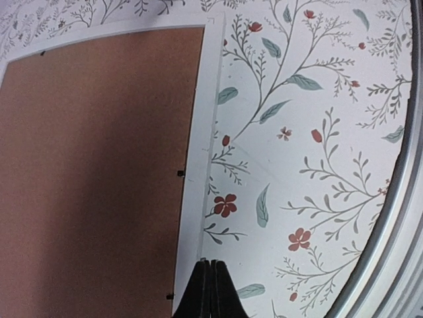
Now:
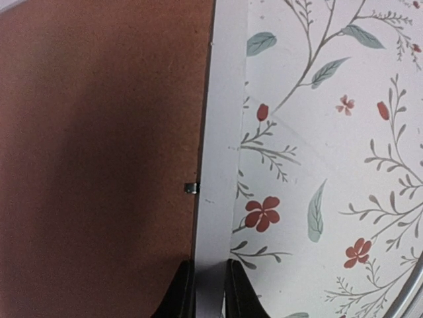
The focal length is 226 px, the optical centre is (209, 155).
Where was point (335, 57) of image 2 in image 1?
[279, 100]
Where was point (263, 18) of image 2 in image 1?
[230, 77]
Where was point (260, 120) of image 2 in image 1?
[224, 145]
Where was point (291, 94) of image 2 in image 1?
[245, 128]
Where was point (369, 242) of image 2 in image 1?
[308, 232]
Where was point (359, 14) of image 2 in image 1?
[303, 65]
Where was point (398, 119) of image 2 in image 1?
[330, 141]
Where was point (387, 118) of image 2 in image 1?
[320, 141]
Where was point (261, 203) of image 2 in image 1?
[224, 198]
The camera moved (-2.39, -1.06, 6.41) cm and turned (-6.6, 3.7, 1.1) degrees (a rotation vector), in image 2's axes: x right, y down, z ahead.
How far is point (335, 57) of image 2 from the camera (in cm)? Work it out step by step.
Same point in image 1: (279, 100)
Lens distortion: too large to triangulate
Depth by eye: about 9.9 cm
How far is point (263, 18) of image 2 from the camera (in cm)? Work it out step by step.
Same point in image 1: (230, 77)
Lens distortion: too large to triangulate
Depth by eye: about 10.2 cm
